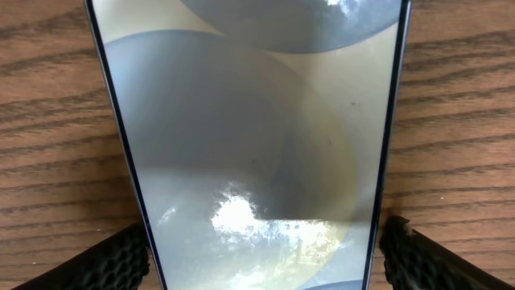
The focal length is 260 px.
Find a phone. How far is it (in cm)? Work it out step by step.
Position in the image: (253, 81)
Edge pixels: (123, 145), (388, 145)
Size in pixels = 388 - 123 = 265 px
Physical size: about 7.8 cm
Depth = focal length * physical size / size in pixels = 260 * 7.8 / 265 = 7.7 cm
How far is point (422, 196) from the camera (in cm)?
9.1
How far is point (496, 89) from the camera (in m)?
0.08
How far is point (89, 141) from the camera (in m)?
0.08
